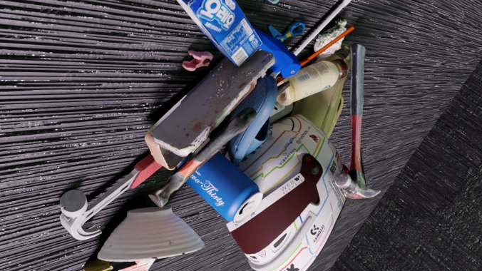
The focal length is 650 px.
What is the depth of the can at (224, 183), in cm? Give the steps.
Edge pixels: (201, 165), (252, 213)
Physical span across the line of sight ≈ 12.0 cm
Span in the image = √((252 − 201)² + (213 − 165)²) = 70 px
Depth = focal length × physical span ÷ span in the image = 650 × 12.0 ÷ 70 = 111.4 cm
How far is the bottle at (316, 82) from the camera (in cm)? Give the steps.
Edge pixels: (276, 97), (347, 67)
Physical span across the line of sight ≈ 15.0 cm
Span in the image = √((347 − 276)² + (97 − 67)²) = 77 px
Depth = focal length × physical span ÷ span in the image = 650 × 15.0 ÷ 77 = 126.6 cm
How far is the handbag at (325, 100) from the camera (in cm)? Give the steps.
Edge pixels: (346, 46), (321, 130)
Physical span across the line of sight ≈ 19.1 cm
Span in the image = √((346 − 321)² + (130 − 46)²) = 88 px
Depth = focal length × physical span ÷ span in the image = 650 × 19.1 ÷ 88 = 141.1 cm
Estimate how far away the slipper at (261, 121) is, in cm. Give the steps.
Edge pixels: (260, 78), (240, 162)
Physical span across the line of sight ≈ 15.0 cm
Span in the image = √((260 − 240)² + (162 − 78)²) = 86 px
Depth = focal length × physical span ÷ span in the image = 650 × 15.0 ÷ 86 = 113.4 cm
